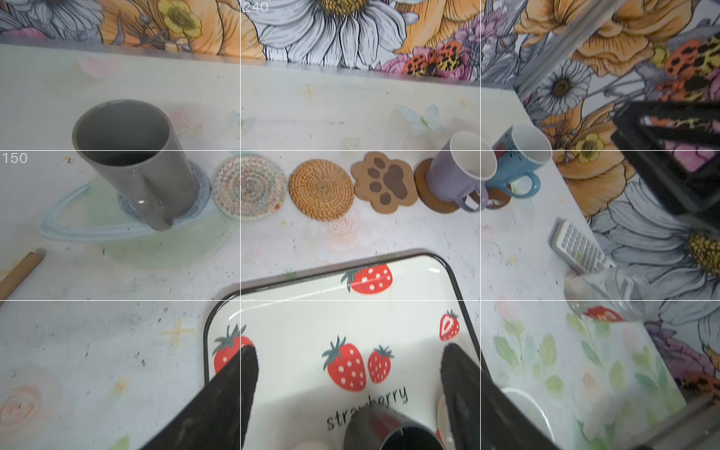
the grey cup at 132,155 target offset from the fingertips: left: 26.5 centimeters; up: 1.1 centimeters; forward: 25.2 centimeters
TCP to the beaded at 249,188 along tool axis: 30.2 centimeters
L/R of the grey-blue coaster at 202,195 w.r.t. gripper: left
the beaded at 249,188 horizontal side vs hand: left
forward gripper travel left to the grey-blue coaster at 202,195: 27.8 centimeters
